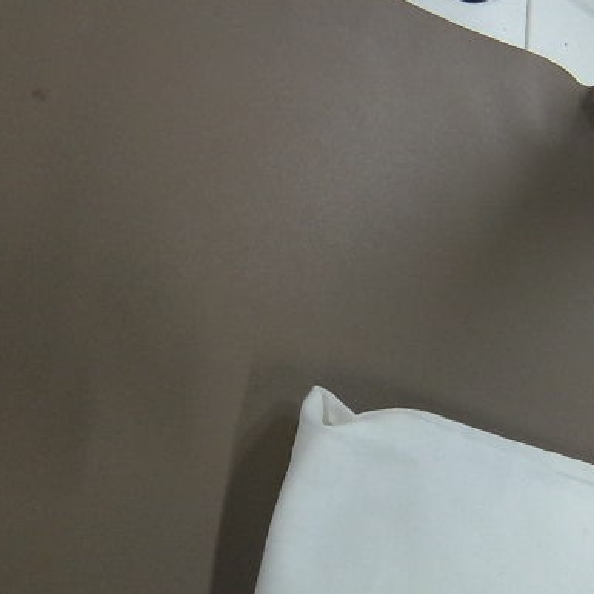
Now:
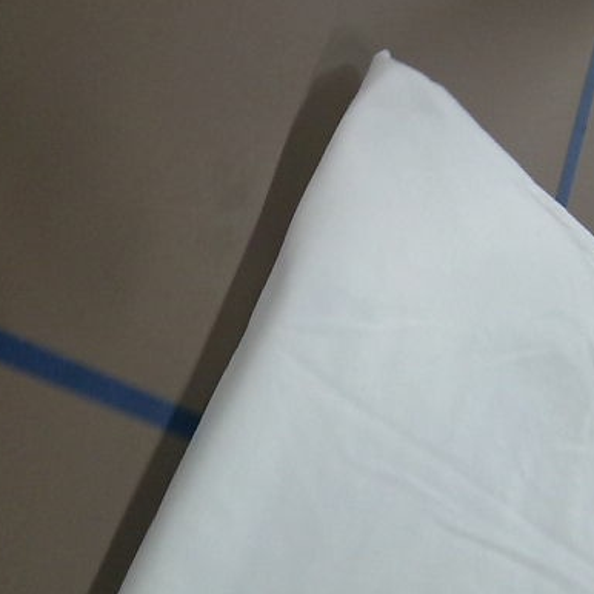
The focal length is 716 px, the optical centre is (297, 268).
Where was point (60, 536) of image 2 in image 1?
out of view
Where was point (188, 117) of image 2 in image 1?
out of view
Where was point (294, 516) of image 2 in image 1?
out of view
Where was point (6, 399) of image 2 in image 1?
out of view
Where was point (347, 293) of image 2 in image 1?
out of view
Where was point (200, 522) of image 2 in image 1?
out of view
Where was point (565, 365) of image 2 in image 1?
out of view
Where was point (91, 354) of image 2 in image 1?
out of view
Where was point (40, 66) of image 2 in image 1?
out of view
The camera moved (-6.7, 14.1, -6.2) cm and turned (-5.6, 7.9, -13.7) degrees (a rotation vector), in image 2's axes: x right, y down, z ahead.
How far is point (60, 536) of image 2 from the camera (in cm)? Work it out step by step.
Same point in image 1: out of view, so can't triangulate
Depth: about 21.8 cm
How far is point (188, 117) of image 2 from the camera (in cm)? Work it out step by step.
Same point in image 1: out of view, so can't triangulate
Depth: about 26.1 cm
